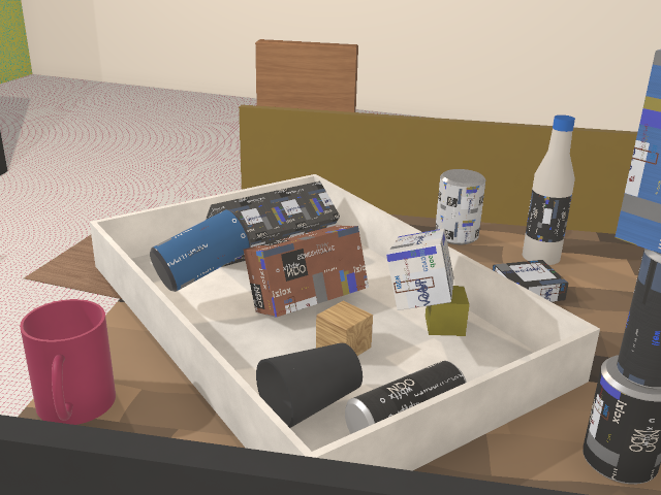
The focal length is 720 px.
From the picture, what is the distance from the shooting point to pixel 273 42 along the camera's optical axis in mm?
2518

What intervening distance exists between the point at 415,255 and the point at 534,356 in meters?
0.173

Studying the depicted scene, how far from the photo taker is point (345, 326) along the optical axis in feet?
2.848

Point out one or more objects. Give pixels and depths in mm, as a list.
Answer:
- cup (308, 381): 746 mm
- mug (68, 361): 742 mm
- box (420, 269): 842 mm
- can (460, 205): 1171 mm

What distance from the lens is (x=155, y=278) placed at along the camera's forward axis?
1066mm

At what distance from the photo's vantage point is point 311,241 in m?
0.963

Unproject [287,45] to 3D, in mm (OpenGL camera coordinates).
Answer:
(-149, 702, -2511)

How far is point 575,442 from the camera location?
2.527 feet

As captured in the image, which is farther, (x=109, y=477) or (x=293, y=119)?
(x=293, y=119)

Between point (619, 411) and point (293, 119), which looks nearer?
point (619, 411)

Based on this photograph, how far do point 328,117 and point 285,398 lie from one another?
0.859 meters

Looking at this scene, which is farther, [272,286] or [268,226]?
[268,226]

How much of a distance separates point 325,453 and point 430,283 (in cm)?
27.6

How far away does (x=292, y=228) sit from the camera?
1.106 m

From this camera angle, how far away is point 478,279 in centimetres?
97.5

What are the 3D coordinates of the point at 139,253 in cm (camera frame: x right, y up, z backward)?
(-29.8, -0.9, -112.9)

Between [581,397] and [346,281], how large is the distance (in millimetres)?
337

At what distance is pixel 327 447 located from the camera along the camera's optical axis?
64.5 centimetres
